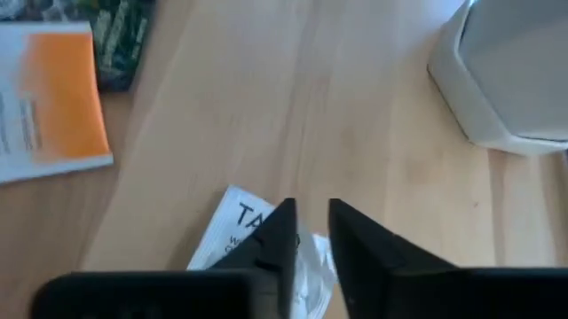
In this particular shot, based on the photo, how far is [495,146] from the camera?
0.680 feet

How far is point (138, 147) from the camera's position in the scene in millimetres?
130

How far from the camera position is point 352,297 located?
0.263 feet

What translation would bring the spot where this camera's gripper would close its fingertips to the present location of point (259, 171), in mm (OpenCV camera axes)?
(-26, -13, 39)

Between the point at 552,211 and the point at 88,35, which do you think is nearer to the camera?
the point at 88,35

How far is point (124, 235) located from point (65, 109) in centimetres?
5.9

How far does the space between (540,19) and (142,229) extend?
8.80 inches

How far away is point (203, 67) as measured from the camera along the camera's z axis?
154 mm

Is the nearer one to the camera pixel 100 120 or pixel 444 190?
pixel 100 120

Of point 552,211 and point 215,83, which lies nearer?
point 215,83

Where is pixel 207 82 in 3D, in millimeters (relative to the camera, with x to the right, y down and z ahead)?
(-44, -41, 152)

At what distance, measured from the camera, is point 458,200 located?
0.190 m

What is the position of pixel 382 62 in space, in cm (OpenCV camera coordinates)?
(6.5, -7.0, 20.4)

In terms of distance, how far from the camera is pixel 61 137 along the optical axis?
11.8cm

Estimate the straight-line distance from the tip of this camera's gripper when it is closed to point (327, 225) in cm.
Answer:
4.6

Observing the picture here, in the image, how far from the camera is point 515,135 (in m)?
0.192

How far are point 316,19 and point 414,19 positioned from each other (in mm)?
95

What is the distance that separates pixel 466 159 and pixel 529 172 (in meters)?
0.068

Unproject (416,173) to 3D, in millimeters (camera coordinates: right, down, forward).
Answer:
(81, 8, 185)

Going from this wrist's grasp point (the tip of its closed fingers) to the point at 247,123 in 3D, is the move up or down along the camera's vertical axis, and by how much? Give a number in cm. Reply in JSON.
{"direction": "up", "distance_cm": 3.8}

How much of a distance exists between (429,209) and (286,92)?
0.115 metres

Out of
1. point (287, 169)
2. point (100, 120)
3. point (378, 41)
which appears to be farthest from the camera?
point (378, 41)

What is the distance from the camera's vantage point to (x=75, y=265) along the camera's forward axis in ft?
0.361

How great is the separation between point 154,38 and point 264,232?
128 mm

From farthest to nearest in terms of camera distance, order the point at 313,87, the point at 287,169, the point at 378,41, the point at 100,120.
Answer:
1. the point at 378,41
2. the point at 313,87
3. the point at 287,169
4. the point at 100,120

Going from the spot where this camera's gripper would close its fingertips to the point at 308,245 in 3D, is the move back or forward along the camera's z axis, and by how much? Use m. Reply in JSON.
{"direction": "forward", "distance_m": 0.034}

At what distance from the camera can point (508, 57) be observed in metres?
0.169
